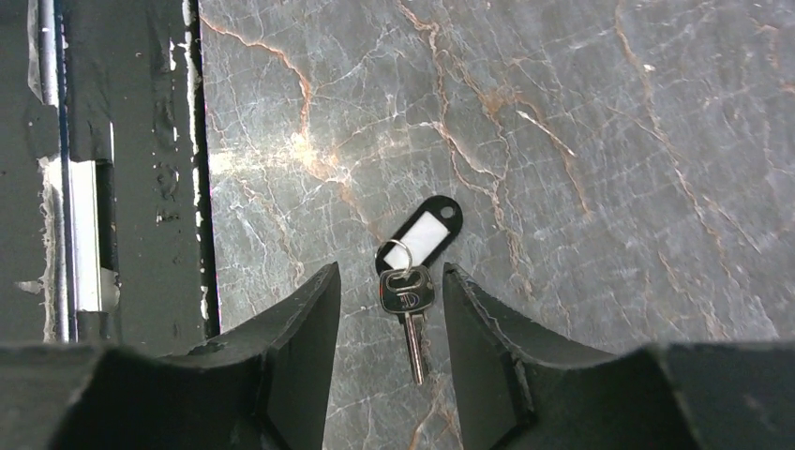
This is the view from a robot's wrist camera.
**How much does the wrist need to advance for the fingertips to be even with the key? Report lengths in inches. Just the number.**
0.3

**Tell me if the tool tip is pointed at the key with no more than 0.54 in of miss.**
nope

